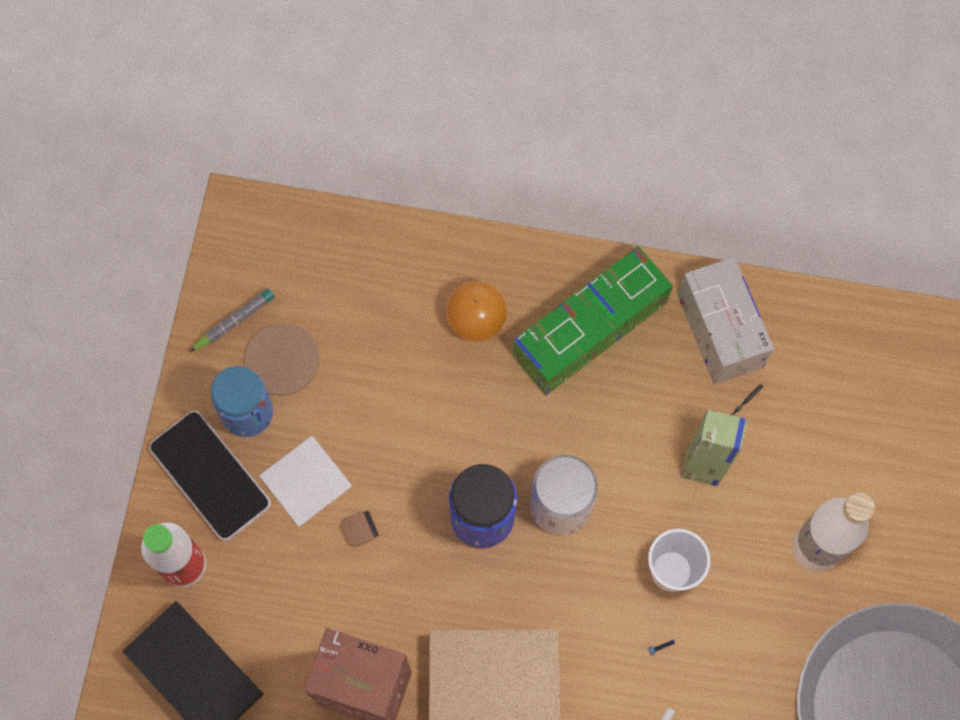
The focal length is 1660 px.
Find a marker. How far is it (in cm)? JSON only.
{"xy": [235, 319], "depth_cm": 203.6}
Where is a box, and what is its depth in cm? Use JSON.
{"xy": [191, 668], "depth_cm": 190.4}
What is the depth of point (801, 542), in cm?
191.4
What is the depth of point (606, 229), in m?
2.882
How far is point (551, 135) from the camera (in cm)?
293.4
